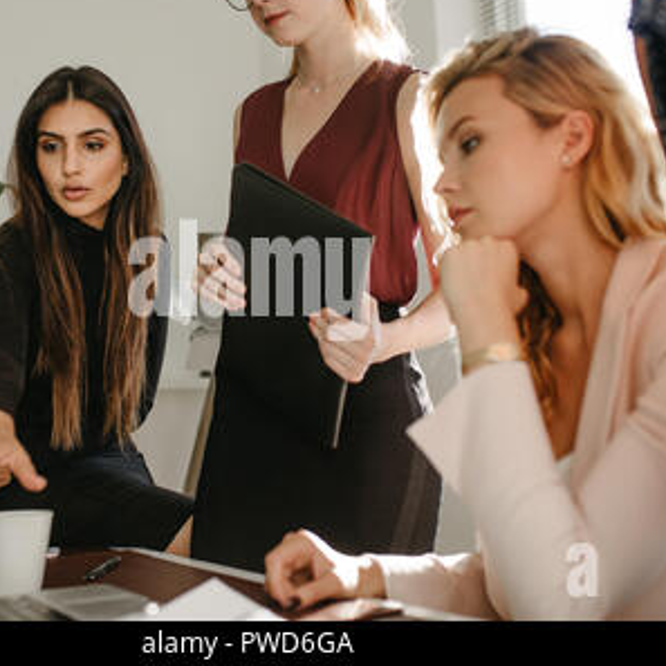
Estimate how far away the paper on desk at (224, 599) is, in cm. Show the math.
Edge pixels: (149, 618), (282, 618)
Physical span: about 9.5 cm
Span in pixels = 282 - 149 = 133 px
Focal length: about 840 px
Distance from the camera = focal length * physical span / span in pixels = 840 * 9.5 / 133 = 60.0 cm
